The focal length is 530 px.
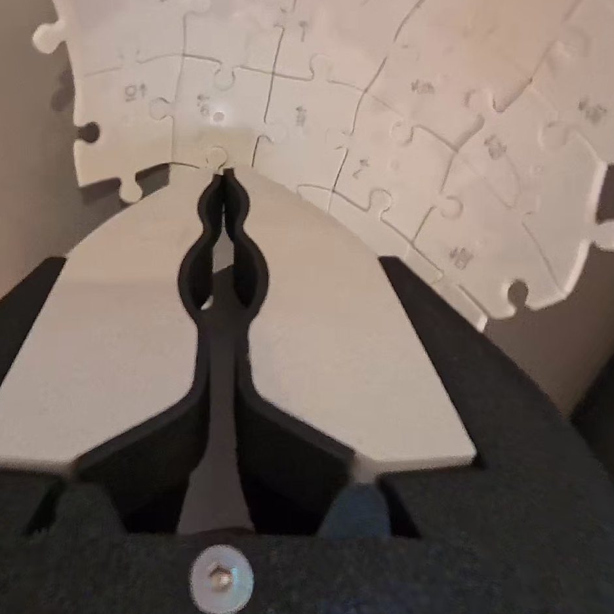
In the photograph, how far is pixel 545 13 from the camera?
8.9cm

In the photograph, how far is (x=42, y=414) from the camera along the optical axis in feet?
0.221

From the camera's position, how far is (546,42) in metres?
0.092

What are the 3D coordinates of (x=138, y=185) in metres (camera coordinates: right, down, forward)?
(-0.046, -0.034, 0.134)

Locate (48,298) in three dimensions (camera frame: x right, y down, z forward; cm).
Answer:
(-4.2, -0.2, 8.2)

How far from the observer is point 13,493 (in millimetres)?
60

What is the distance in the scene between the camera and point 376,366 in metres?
0.080

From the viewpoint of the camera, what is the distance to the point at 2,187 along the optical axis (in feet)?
0.398

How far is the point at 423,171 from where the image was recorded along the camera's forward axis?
12.1 cm

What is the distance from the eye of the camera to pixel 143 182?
134 mm

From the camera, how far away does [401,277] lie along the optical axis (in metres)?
0.095
